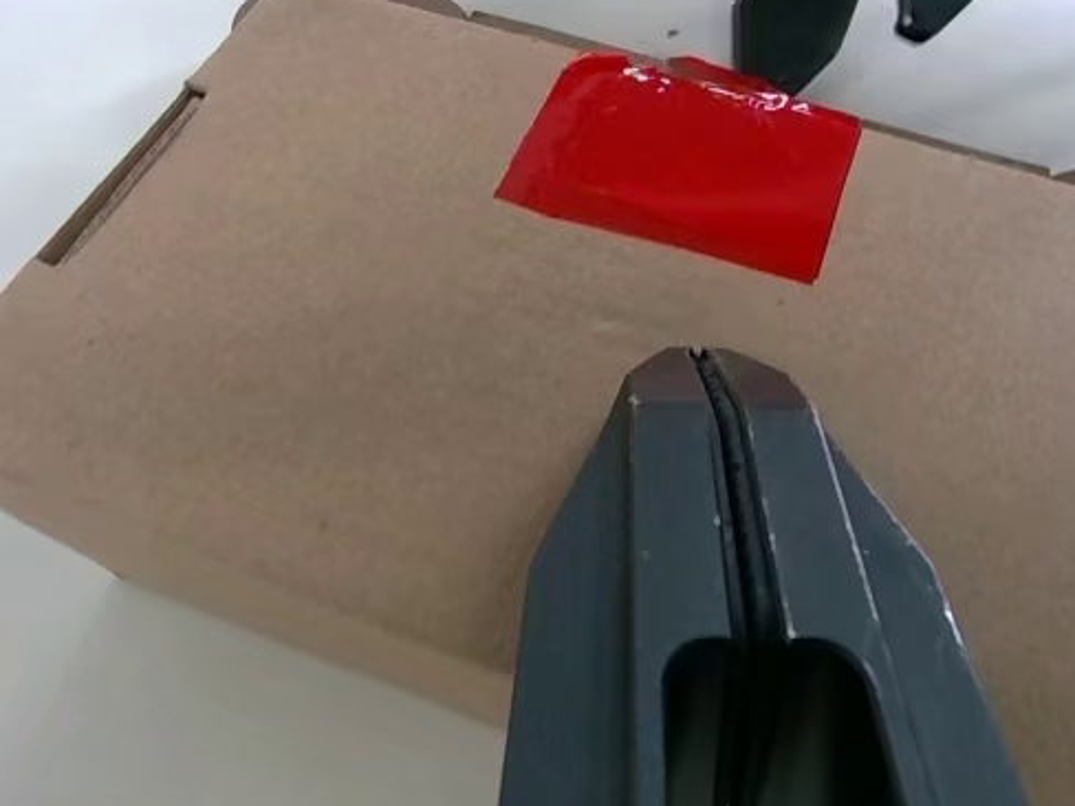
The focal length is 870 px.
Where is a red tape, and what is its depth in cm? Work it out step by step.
Position in the image: (714, 166)
Opposite edges: (539, 116), (839, 194)
Size in the image = √((839 − 539)² + (194 − 116)²) = 310 px
True size ≈ 4.3 cm
Depth = focal length × true size / size in the image = 870 × 4.3 / 310 = 12.1 cm
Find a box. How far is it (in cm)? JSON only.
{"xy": [298, 377], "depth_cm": 9.8}
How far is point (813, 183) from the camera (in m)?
0.12
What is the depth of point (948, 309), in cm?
10.8
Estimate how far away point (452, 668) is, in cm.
8.7
